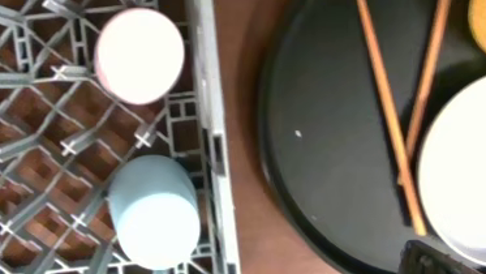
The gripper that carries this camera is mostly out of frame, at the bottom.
Operator: What's the sideways correction so the jaws line up with the chopstick at (387, 102) (m)?
Robot: 0.172 m to the right.
Operator: Give the lateral move that would center the gripper on the black tray at (323, 141). Use m.
Robot: 0.115 m to the right.
